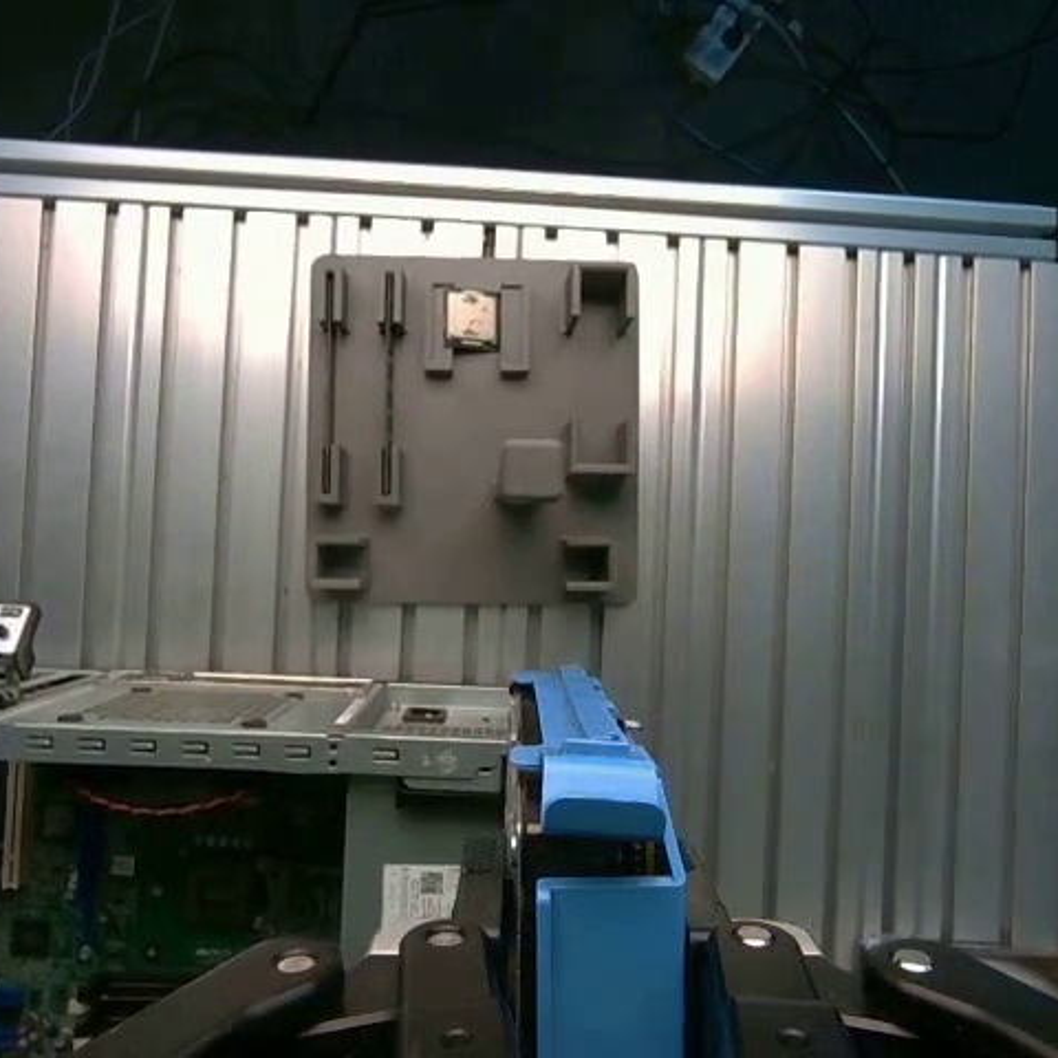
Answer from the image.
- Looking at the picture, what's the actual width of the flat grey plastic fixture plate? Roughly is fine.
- approximately 0.20 m
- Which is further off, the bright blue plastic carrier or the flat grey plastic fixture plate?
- the flat grey plastic fixture plate
